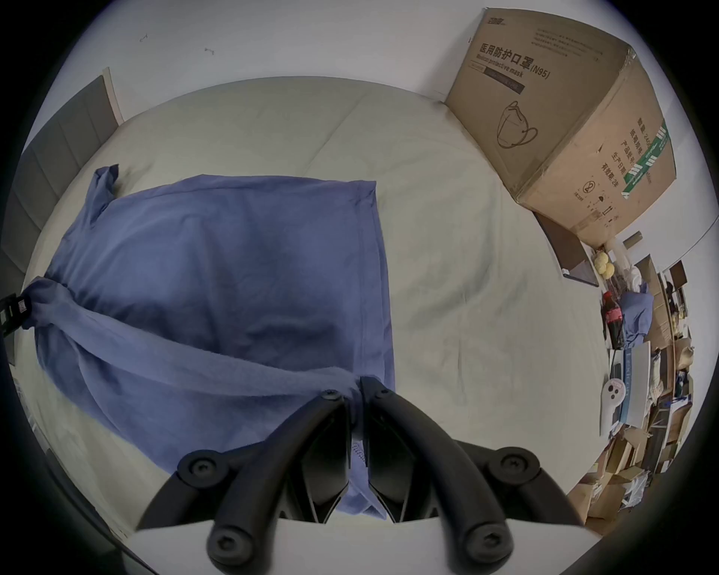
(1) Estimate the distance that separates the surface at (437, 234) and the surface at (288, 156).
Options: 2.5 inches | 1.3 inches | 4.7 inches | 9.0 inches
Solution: 9.0 inches
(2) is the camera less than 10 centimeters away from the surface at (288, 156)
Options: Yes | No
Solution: No
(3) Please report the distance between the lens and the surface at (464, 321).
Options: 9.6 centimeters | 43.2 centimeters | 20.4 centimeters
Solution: 20.4 centimeters
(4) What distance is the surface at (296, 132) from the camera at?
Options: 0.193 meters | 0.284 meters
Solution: 0.284 meters
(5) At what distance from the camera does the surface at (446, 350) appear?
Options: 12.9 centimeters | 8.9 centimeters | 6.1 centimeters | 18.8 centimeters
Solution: 18.8 centimeters
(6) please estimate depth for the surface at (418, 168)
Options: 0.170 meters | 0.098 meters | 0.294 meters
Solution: 0.294 meters
